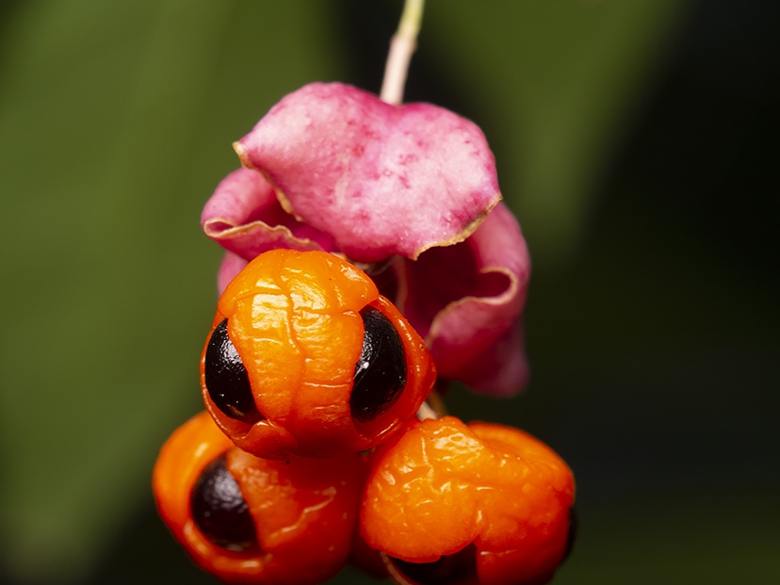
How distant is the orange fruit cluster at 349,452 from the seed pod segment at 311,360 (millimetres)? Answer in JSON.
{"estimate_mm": 4}
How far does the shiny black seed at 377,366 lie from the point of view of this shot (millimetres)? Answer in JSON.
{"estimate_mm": 40}
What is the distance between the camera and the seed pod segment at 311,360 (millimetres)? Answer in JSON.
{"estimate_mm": 39}
